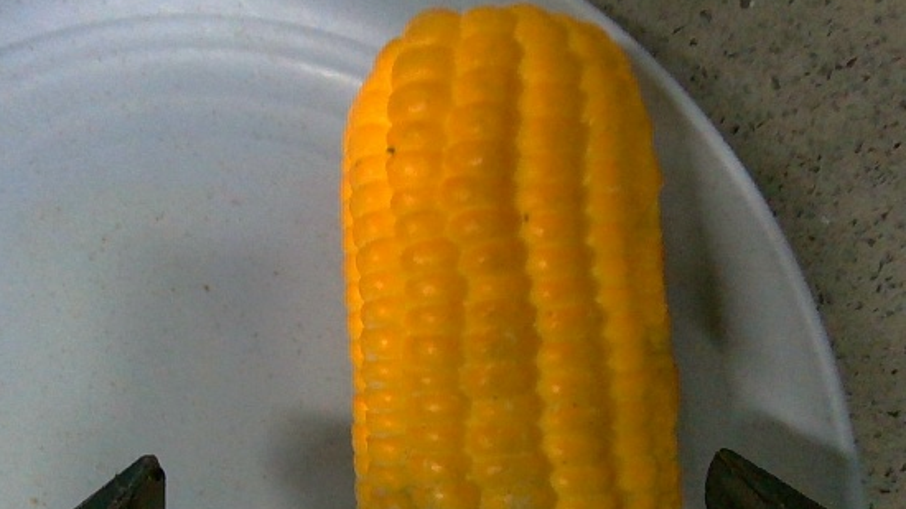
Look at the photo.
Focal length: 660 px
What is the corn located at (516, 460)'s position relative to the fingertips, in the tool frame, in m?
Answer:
0.010 m to the right, 0.011 m up, 0.010 m back
